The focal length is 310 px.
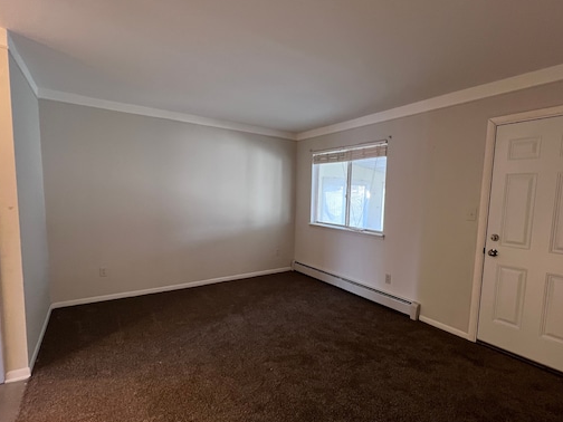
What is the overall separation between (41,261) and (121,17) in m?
2.39

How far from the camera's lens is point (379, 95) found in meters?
3.04

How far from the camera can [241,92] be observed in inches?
124

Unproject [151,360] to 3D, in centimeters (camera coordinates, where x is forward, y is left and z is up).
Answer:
(249, 103, -120)

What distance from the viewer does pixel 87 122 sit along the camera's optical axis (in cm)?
361

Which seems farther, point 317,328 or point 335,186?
point 335,186

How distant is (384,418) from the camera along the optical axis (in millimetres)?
1763

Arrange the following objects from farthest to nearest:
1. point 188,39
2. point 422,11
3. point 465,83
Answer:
point 465,83
point 188,39
point 422,11

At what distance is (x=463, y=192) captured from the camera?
281 centimetres

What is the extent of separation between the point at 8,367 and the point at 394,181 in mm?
3788

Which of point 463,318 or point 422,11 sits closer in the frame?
point 422,11

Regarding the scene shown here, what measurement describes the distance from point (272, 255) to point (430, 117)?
10.1ft

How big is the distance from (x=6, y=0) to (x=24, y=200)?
1.31 m

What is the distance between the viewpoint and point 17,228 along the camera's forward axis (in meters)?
2.28

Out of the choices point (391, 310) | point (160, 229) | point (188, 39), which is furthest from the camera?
point (160, 229)

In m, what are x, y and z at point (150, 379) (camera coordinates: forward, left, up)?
(2.23, 0.94, -1.21)

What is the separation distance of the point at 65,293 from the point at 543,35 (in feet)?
15.8

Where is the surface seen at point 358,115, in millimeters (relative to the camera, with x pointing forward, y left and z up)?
(3826, -975, 1193)

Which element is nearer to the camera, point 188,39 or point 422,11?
point 422,11

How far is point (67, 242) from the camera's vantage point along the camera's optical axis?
3.58 m

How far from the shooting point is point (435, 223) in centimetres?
307

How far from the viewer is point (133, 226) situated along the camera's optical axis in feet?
12.9

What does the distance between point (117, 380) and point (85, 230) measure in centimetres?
203
